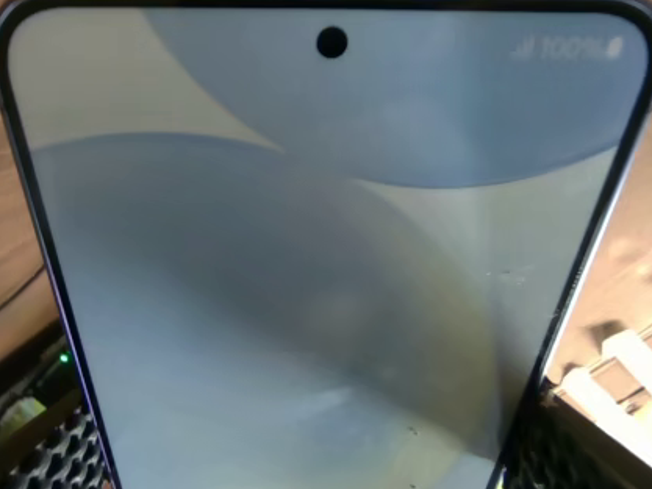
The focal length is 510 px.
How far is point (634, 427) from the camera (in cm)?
97.0
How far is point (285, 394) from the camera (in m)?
0.089
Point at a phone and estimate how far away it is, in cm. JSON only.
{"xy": [324, 155], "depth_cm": 6.8}
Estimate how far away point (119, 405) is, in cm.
9.0
